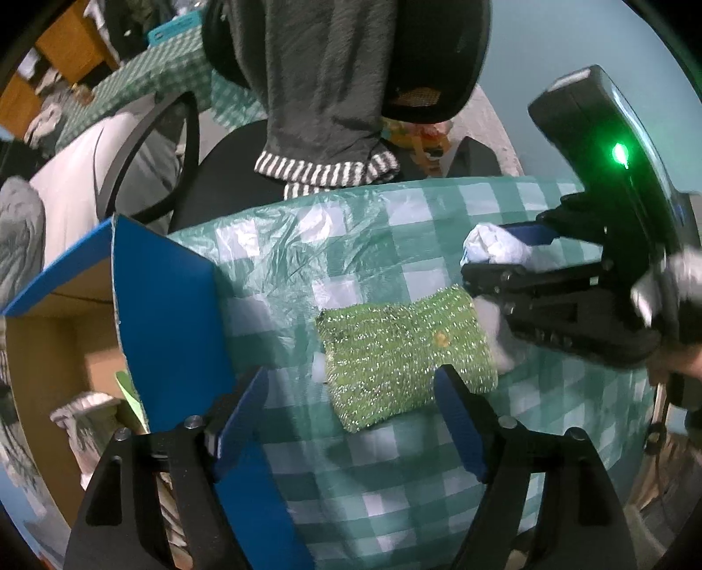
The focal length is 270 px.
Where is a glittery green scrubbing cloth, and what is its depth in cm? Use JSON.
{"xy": [384, 351], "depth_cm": 16.4}
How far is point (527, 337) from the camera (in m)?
0.105
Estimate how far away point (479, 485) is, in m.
0.181
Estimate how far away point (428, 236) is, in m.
0.204
